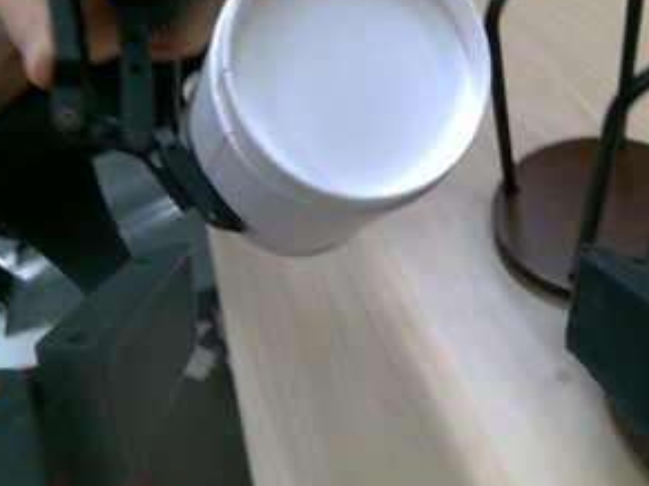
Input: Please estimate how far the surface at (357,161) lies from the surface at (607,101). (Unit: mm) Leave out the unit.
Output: 274
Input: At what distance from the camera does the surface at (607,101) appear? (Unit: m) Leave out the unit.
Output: 0.303
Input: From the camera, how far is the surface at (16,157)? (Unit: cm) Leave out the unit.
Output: 37.0
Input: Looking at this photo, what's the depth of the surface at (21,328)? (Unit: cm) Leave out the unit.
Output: 129.7
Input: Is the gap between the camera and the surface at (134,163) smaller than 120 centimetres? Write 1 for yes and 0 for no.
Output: 0
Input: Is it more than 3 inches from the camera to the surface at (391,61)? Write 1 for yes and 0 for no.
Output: 1
